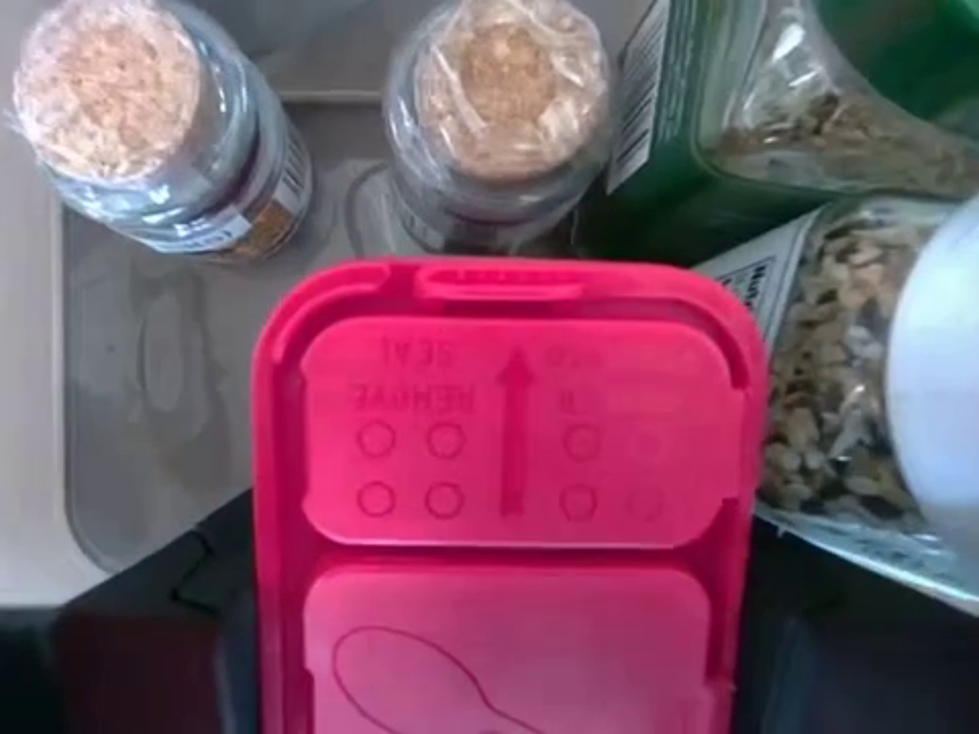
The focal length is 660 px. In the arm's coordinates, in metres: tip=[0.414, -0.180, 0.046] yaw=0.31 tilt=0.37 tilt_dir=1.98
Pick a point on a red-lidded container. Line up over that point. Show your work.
Red-lidded container: pixel (504, 490)
Where the gripper would land: (471, 476)
Offset right in the image ≈ 0.000 m
Offset up in the image ≈ 0.006 m, ignoring height (the point only appears below the landing spot because of the viewpoint)
Image right, in the arm's axes = (cos(yaw), sin(yaw)) = (cos(0.31), sin(0.31)) = (0.952, 0.305)
Image up, in the arm's axes = (-sin(yaw), cos(yaw)) = (-0.305, 0.952)
Move = offset right × image right + offset up × image up = 0.000 × (0.952, 0.305) + 0.006 × (-0.305, 0.952) = (-0.002, 0.006) m
Target = tip + move = (0.414, -0.180) + (-0.002, 0.006) = (0.412, -0.174) m
Length of the move = √((-0.002)² + 0.006²) = 0.006 m
Already lined up (within 0.02 m)? 0.006 < 0.02, so yes
